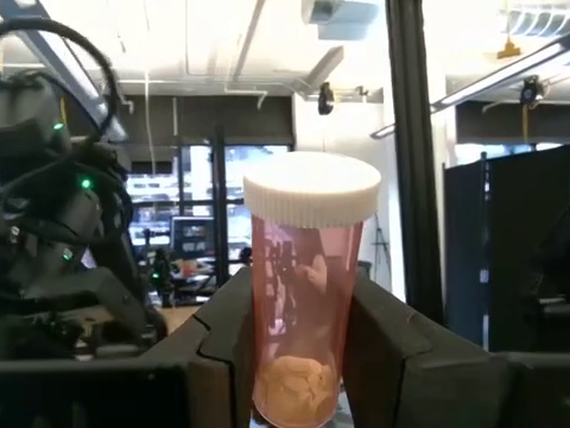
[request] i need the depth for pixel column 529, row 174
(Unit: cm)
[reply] About 239.2 cm from the camera.
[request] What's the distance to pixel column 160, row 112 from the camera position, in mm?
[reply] It's about 4694 mm away.
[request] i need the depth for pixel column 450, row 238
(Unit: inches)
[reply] Looks like 114.7 in.
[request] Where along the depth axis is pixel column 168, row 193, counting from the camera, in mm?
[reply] Maybe 4547 mm.
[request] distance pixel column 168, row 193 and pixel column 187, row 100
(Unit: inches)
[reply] 48.5 in or so.
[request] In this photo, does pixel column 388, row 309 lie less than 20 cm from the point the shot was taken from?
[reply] Yes
